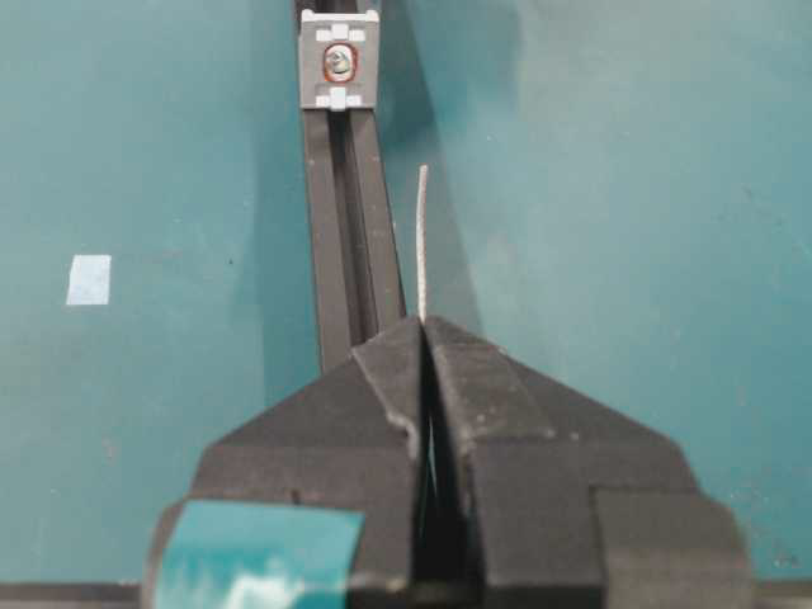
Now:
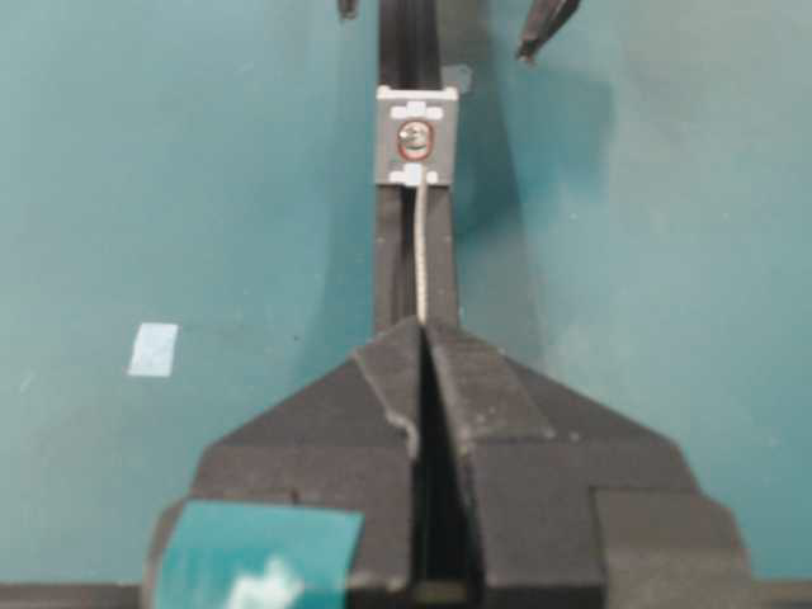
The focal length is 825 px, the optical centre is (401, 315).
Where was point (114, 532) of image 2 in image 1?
[71, 456]
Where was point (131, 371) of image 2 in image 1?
[68, 301]
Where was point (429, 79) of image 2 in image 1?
[345, 4]
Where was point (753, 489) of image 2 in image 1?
[660, 376]
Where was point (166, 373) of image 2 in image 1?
[104, 302]
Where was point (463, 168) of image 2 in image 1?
[383, 87]
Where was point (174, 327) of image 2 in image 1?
[108, 258]
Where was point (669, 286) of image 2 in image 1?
[579, 197]
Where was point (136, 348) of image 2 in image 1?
[71, 279]
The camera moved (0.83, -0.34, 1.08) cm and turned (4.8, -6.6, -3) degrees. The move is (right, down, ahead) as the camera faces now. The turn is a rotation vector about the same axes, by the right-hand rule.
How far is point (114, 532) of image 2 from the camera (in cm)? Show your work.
Match in image 1: (71, 456)
Lens distortion: small
Corrected for the turn = (71, 456) rotated by (-4.8, 6.6, 3) degrees = (164, 507)
Shift in x = 164 - 114 = 50 px
Pixels from centre = 164 - 401 = -237 px
Depth = (focal length * move right - pixels from centre * move ahead) / shift = (825 * 0.83 - (-237) * 1.08) / 50 = (684.75 - (-255.96)) / 50 = 940.71 / 50 = 18.8 cm
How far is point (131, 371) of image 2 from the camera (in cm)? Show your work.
Match in image 1: (68, 301)
Lens distortion: small
Corrected for the turn = (68, 301) rotated by (-4.8, 6.6, 3) degrees = (173, 355)
Shift in x = 173 - 131 = 42 px
Pixels from centre = 173 - 401 = -228 px
Depth = (focal length * move right - pixels from centre * move ahead) / shift = (825 * 0.83 - (-228) * 1.08) / 42 = (684.75 - (-246.24)) / 42 = 930.99 / 42 = 22.2 cm
